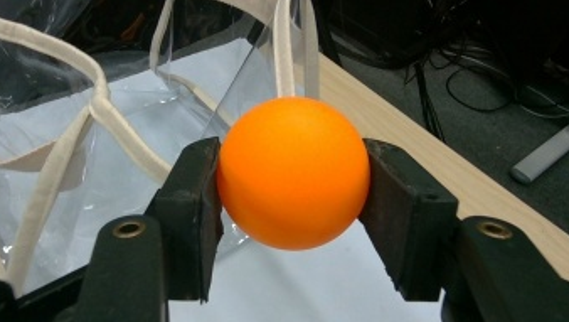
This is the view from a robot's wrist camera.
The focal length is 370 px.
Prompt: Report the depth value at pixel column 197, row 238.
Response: approximately 7 centimetres

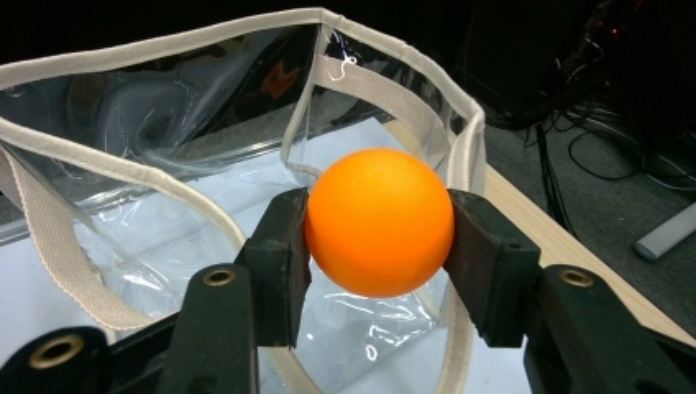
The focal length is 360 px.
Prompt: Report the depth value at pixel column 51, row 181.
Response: approximately 19 centimetres

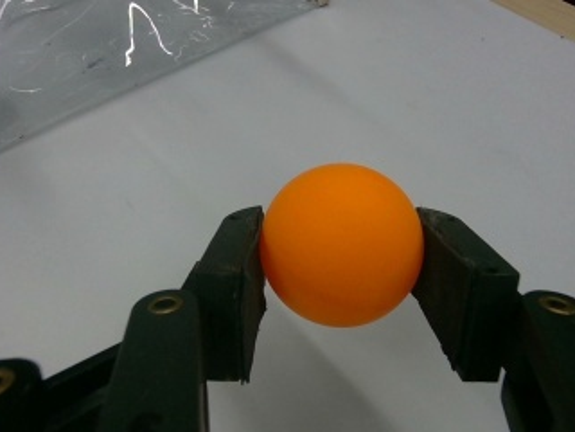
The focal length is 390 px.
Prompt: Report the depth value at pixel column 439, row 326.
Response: approximately 8 centimetres

